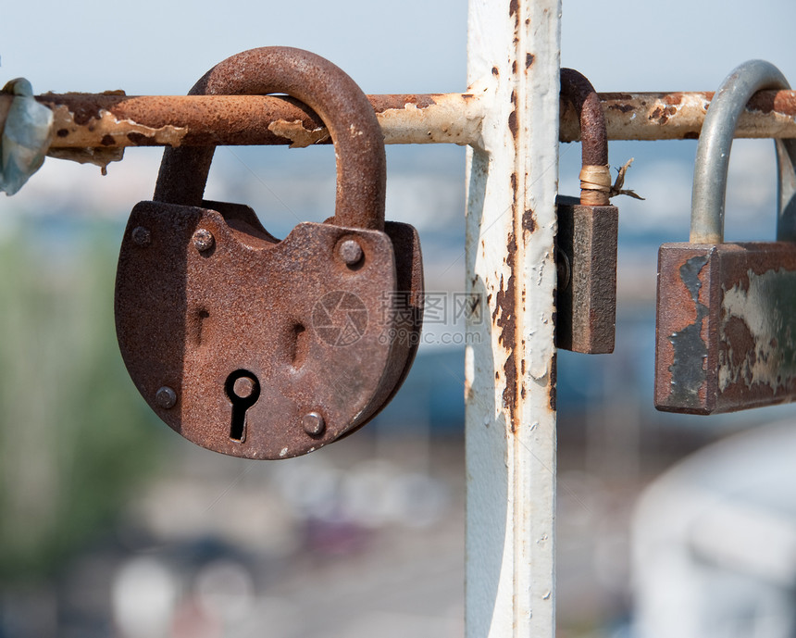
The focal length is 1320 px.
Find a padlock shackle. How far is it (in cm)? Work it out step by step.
Pixel: (318, 98)
Opposite edges: (189, 93), (383, 146)
Apparent size = √((383 − 189)² + (146 − 93)²) = 201 px
True size ≈ 6.2 cm
Depth = focal length × true size / apparent size = 1320 × 6.2 / 201 = 40.7 cm
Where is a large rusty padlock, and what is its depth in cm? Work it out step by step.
Pixel: (268, 294)
Opposite edges: (241, 456), (313, 56)
Apparent size = √((313 − 241)² + (456 − 56)²) = 406 px
True size ≈ 12.8 cm
Depth = focal length × true size / apparent size = 1320 × 12.8 / 406 = 41.6 cm
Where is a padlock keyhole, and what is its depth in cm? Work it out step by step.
Pixel: (241, 400)
Opposite edges: (237, 440), (244, 370)
Apparent size = √((244 − 237)² + (440 − 370)²) = 70 px
True size ≈ 2.2 cm
Depth = focal length × true size / apparent size = 1320 × 2.2 / 70 = 41.5 cm
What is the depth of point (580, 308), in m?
0.425
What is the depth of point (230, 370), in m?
0.422
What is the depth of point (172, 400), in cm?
42.7
